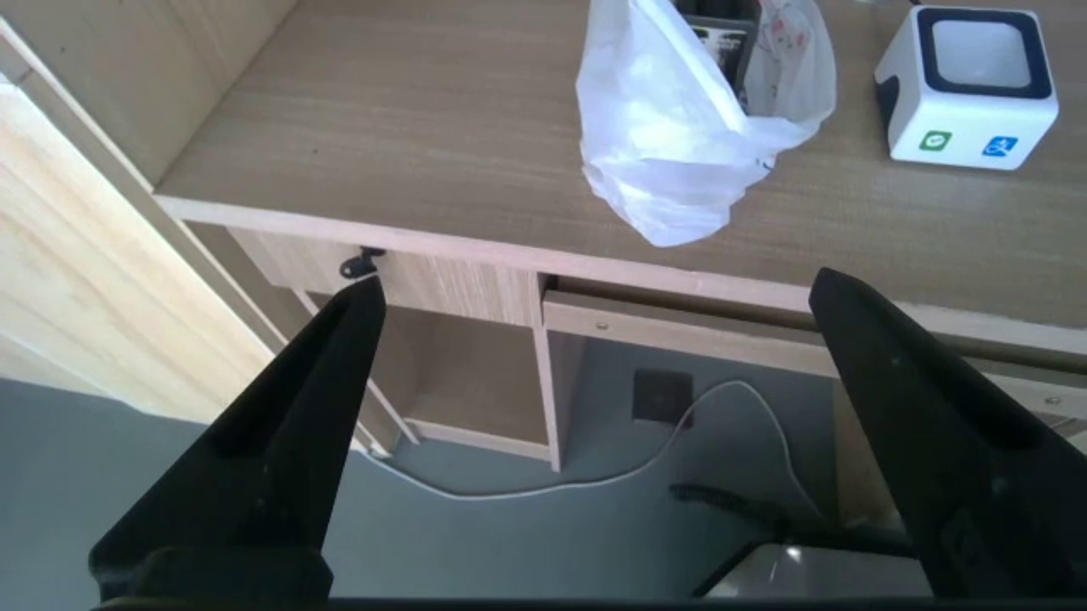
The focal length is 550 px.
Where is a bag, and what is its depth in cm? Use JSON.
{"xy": [676, 151], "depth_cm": 33.6}
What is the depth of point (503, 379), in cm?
102.1
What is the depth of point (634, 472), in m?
1.040
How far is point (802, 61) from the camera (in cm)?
45.0
